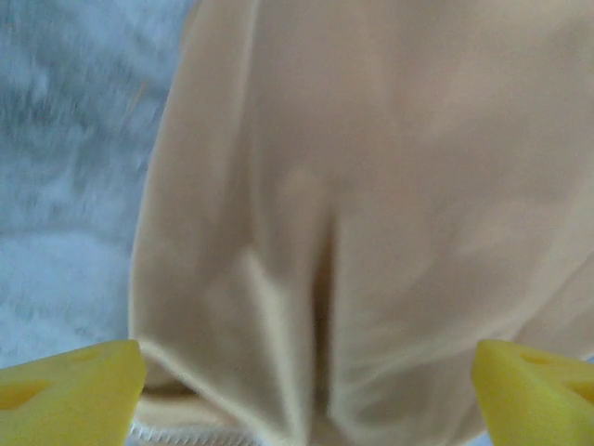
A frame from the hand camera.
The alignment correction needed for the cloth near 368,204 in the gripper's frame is 22 millimetres to the right and 21 millimetres up.
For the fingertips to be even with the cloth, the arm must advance 53 millimetres.
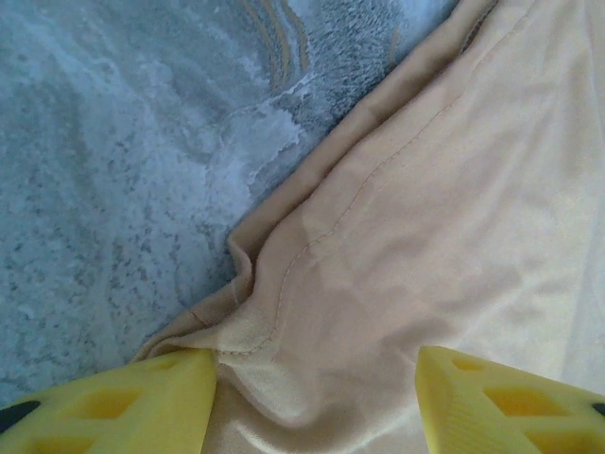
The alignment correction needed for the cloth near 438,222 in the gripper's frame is 44 millimetres to the right and 17 millimetres up.
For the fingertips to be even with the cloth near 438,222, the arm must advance 50 millimetres.
